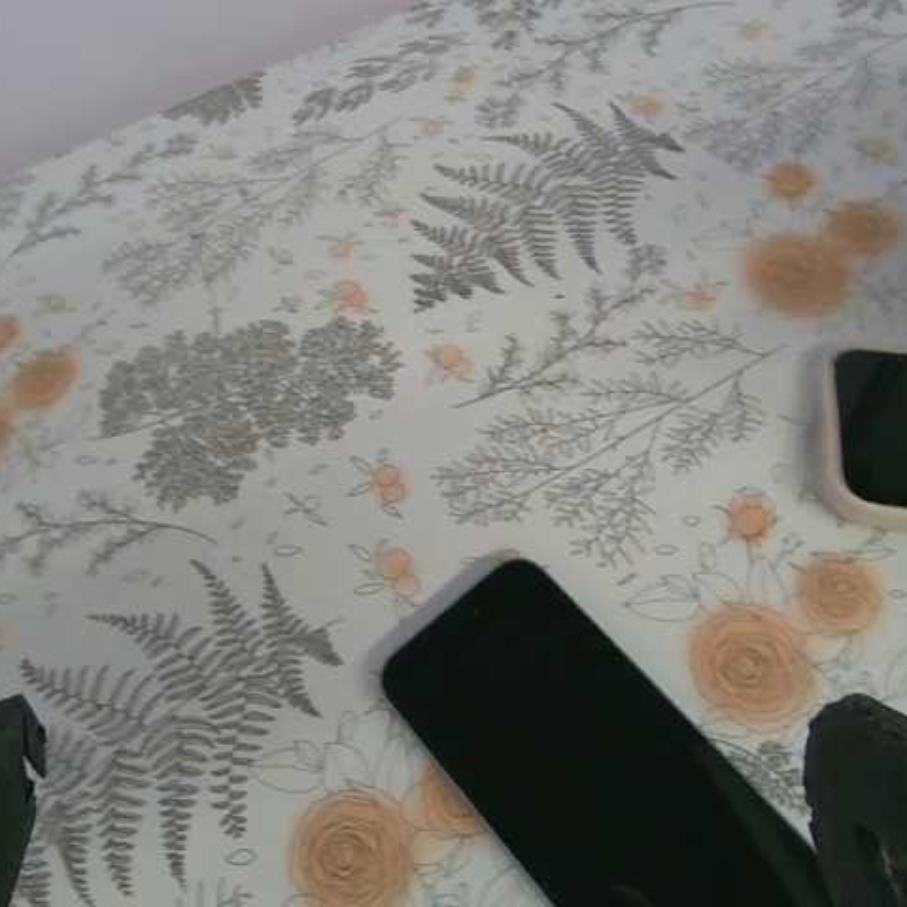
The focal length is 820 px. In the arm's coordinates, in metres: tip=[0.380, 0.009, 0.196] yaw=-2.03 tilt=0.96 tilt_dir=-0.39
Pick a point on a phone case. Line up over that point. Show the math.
Phone case: pixel (896, 518)
Going straight down, the gripper lands at: (478, 855)
Gap right in the picture ≈ 0.153 m
Gap up in the picture ≈ 0.104 m
Picture right, in the arm's axes = (cos(yaw), sin(yaw)) = (cos(-2.03), sin(-2.03)) = (-0.443, -0.896)
Picture up, in the arm's axes = (-sin(yaw), cos(yaw)) = (0.896, -0.443)
Move = gap right * picture right + gap up * picture up = 0.153 * (-0.443, -0.896) + 0.104 * (0.896, -0.443) = (0.025, -0.183) m
New position = tip + move = (0.380, 0.009) + (0.025, -0.183) = (0.405, -0.174) m
Distance to move = sqrt(0.025^2 + (-0.183)^2) = 0.185 m
Lined up before the move (within 0.02 m)? 0.185 >= 0.02, so no
